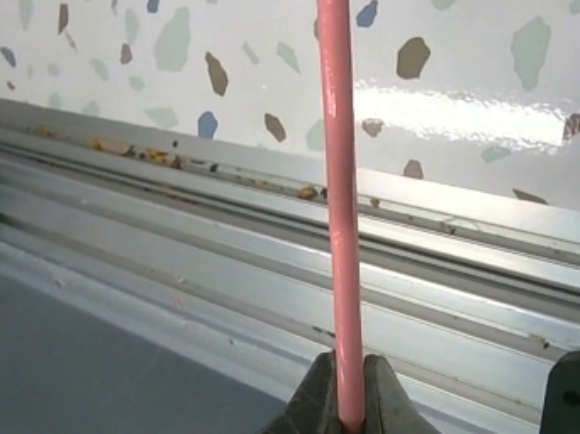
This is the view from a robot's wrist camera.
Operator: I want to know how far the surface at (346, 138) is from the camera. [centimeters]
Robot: It's 8.9 centimeters away.
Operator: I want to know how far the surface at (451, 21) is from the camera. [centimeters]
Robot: It's 23.1 centimeters away.
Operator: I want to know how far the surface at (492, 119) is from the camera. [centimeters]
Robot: It's 23.0 centimeters away.
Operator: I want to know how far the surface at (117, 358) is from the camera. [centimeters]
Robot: It's 43.6 centimeters away.
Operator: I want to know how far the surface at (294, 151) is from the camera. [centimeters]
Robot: It's 29.4 centimeters away.
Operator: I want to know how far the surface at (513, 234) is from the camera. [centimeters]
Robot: It's 24.2 centimeters away.
